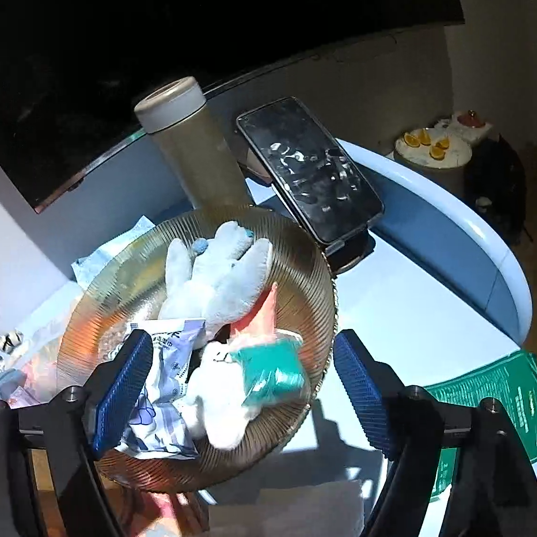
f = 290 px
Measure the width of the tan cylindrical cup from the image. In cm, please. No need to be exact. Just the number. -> 6
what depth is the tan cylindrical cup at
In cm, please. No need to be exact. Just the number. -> 24
